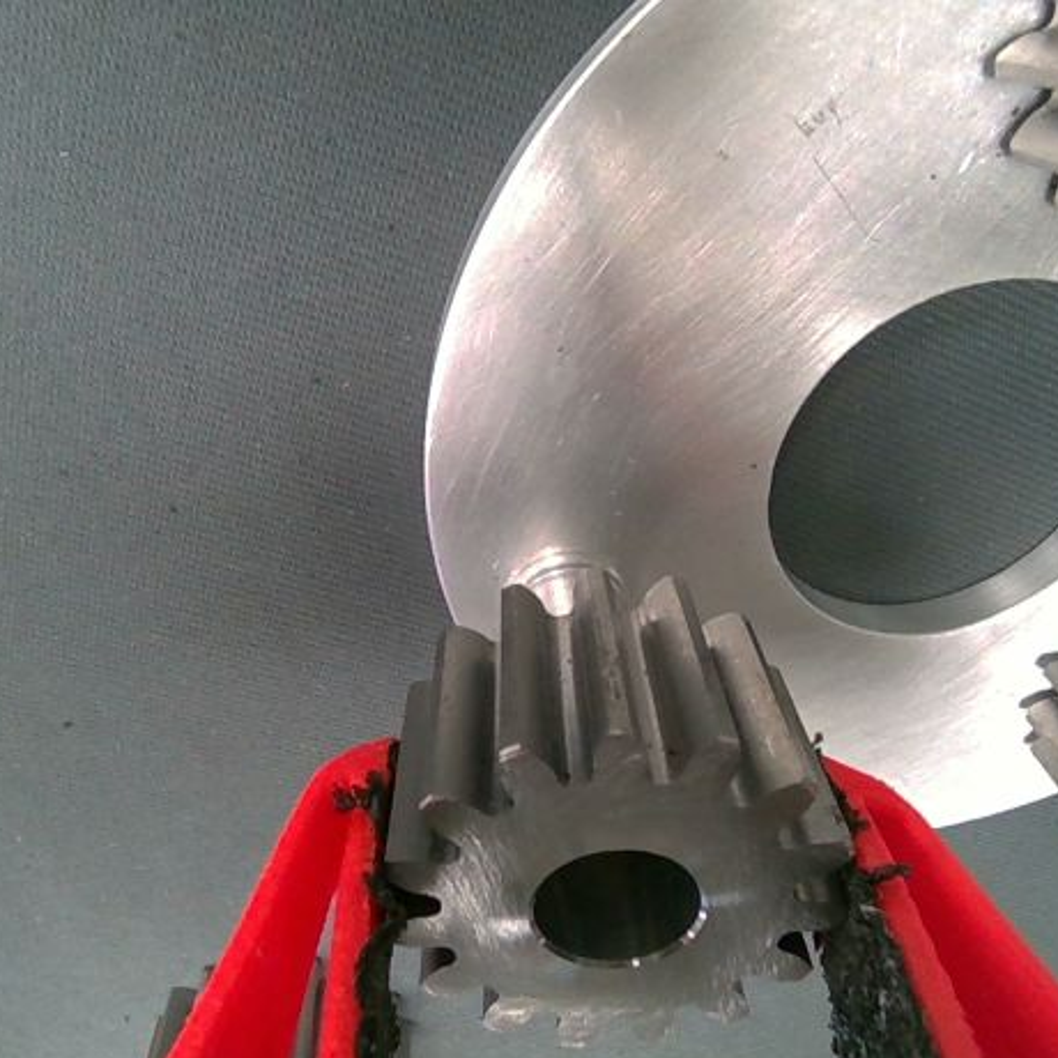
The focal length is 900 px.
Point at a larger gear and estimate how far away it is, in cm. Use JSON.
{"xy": [624, 838], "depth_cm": 7.5}
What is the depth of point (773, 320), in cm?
10.4
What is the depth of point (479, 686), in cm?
8.5
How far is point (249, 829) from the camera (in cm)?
15.4
